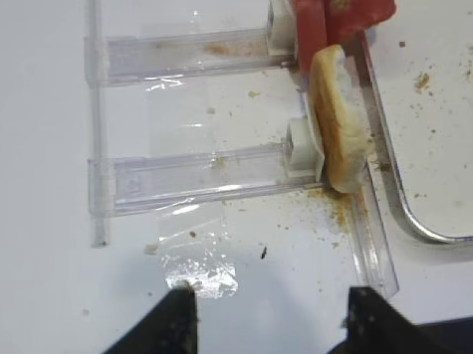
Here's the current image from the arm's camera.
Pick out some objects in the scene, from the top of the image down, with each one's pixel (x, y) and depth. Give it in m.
1. clear tape: [180, 118]; 0.351 m
2. bread slice: [346, 145]; 0.264 m
3. clear tape: [193, 247]; 0.317 m

